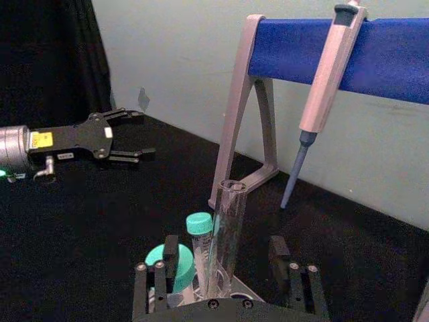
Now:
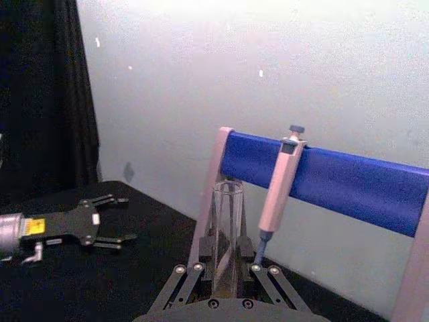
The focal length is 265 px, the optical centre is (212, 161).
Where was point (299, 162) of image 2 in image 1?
[356, 40]
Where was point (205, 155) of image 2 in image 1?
[227, 68]
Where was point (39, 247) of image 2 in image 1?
[49, 161]
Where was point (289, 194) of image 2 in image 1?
[339, 87]
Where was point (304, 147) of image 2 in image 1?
[364, 19]
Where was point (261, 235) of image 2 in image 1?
[301, 138]
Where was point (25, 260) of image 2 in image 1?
[37, 174]
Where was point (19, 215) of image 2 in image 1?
[22, 127]
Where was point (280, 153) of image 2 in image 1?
[332, 26]
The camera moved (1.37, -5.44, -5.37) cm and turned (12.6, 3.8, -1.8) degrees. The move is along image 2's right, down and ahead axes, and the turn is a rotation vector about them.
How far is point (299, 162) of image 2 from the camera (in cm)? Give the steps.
In image 1: (356, 40)
Lens distortion: small
Corrected for the turn = (356, 40) rotated by (-12.6, -3.8, 1.8) degrees = (328, 111)
Disparity in y = 111 − 162 = -51 px
Pixels from centre = 111 − 161 = -50 px
Depth = (focal length × move down − pixels from centre × move ahead) ÷ disparity = (265 × (-5.44) − (-50) × (-5.37)) ÷ (-51) = (-1441.6 − 268.5) ÷ (-51) = -1710.1 ÷ (-51) = 33.5 cm
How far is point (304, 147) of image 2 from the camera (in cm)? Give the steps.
In image 1: (364, 19)
Lens distortion: small
Corrected for the turn = (364, 19) rotated by (-12.6, -3.8, 1.8) degrees = (333, 94)
Disparity in y = 94 − 147 = -53 px
Pixels from centre = 94 − 161 = -67 px
Depth = (focal length × move down − pixels from centre × move ahead) ÷ disparity = (265 × (-5.44) − (-67) × (-5.37)) ÷ (-53) = (-1441.6 − 359.79) ÷ (-53) = -1801.39 ÷ (-53) = 34.0 cm
